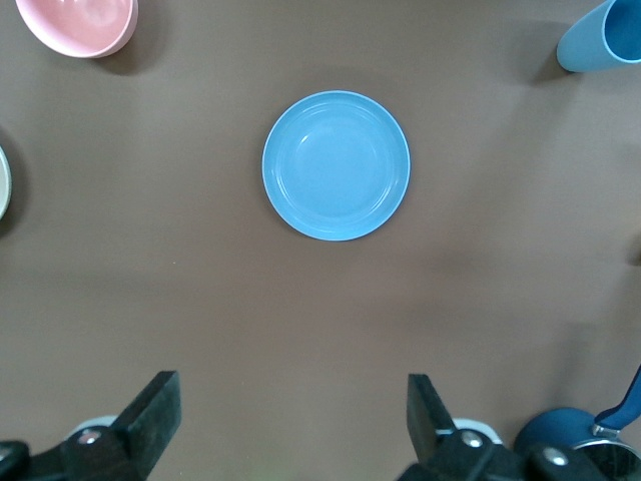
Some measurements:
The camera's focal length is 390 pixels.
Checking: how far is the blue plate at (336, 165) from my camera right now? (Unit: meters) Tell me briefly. I'd say 0.540m.
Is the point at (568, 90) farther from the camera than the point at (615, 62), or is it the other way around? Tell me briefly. The point at (568, 90).
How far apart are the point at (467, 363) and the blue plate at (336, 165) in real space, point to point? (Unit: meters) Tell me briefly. Close to 0.371m.
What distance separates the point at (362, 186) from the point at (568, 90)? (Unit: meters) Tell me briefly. Roughly 0.308m in a straight line.
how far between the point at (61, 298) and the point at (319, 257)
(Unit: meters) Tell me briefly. They're about 0.400m apart.
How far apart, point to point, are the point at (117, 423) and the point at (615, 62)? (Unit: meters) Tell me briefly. approx 0.565m
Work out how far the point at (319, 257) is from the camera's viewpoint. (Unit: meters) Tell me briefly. Roughly 0.572m.
